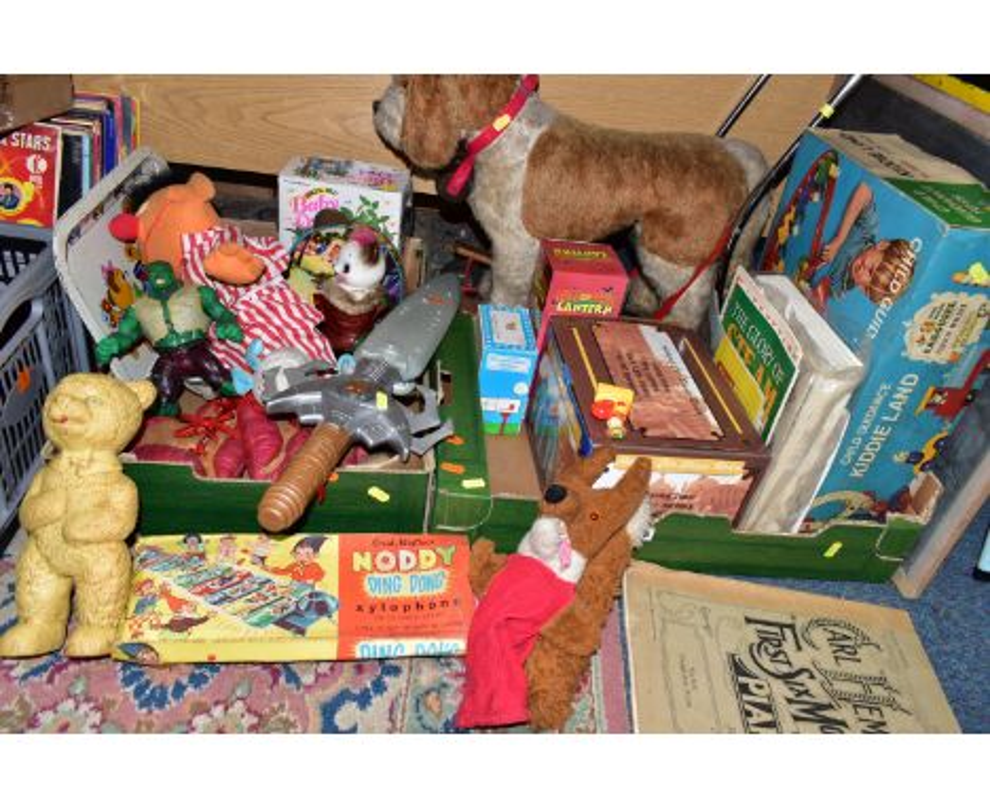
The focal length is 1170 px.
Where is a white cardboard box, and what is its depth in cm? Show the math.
Position in the image: (345, 195)
Opposite edges: (280, 191), (411, 199)
Size in pixels = sqrt((411 - 280)**2 + (199 - 191)**2) = 131 px
Actual size ~ 15.8 cm
Depth = focal length * actual size / size in pixels = 1170 * 15.8 / 131 = 141.1 cm
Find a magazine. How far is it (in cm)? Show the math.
Position in the image: (773, 658)
Opposite edges: (629, 637), (942, 692)
Size in pixels = sqrt((942 - 629)**2 + (692 - 637)**2) = 318 px
Actual size ~ 31.8 cm
Depth = focal length * actual size / size in pixels = 1170 * 31.8 / 318 = 117.0 cm
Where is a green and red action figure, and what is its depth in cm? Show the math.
Position in the image: (174, 335)
Opposite edges: (149, 265), (218, 392)
Size in pixels = sqrt((218 - 149)**2 + (392 - 265)**2) = 145 px
Actual size ~ 15.2 cm
Depth = focal length * actual size / size in pixels = 1170 * 15.2 / 145 = 122.6 cm
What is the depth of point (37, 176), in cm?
134.0
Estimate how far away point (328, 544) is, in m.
1.184
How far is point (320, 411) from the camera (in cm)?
115.1
